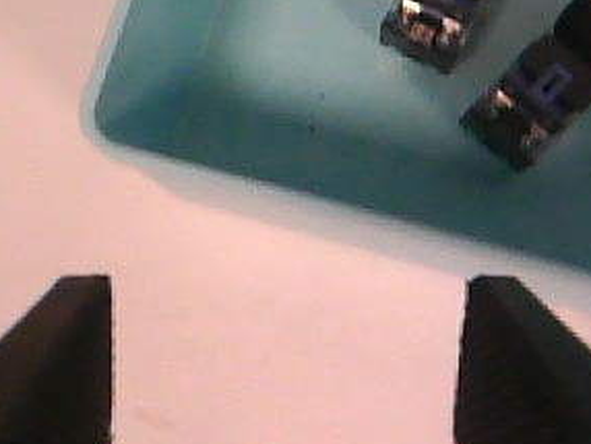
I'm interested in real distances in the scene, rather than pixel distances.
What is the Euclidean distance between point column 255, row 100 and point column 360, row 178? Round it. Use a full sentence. Measured in 3D, the distance from point column 255, row 100 to point column 360, row 178 is 5cm.
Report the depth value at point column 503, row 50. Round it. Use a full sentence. The camera's distance to point column 503, row 50 comes out to 39cm.
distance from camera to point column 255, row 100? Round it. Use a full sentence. The distance from the camera to point column 255, row 100 is 38cm.
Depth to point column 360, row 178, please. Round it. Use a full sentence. The depth at point column 360, row 178 is 38cm.
